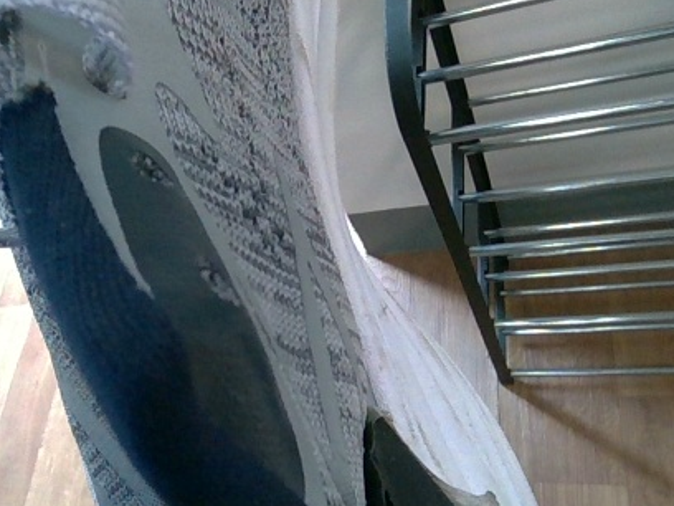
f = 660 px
How far does the spot at pixel (327, 414) lie from the point of view of this shot? (Unit: centimetres) 8.6 cm
Depth reading at the spot at pixel (78, 276)? (Unit: centimetres) 6.3 cm
The spot at pixel (40, 152) from the spot at pixel (204, 303), distance? (Unit: centimetres) 2.3 cm
the depth at the spot at pixel (204, 303)? (Unit: centimetres) 7.1 cm
